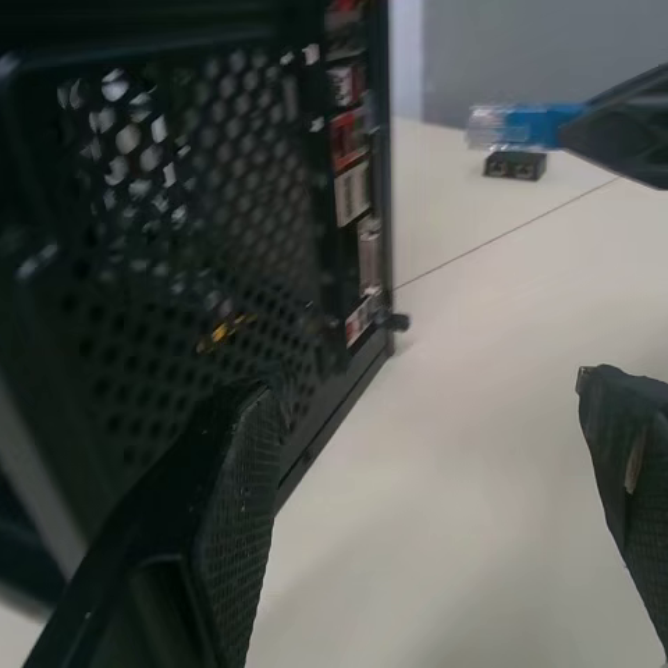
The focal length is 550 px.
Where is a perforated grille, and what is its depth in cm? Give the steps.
Location: (173, 274)
Edges: (138, 61), (190, 405)
Span in pixels = √((190 - 138)² + (405 - 61)²) = 348 px
Actual span ≈ 8.7 cm
Depth = focal length × actual span / span in pixels = 550 × 8.7 / 348 = 13.8 cm
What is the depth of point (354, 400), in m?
0.266
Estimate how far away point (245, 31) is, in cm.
14.4
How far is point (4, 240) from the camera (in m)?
0.096
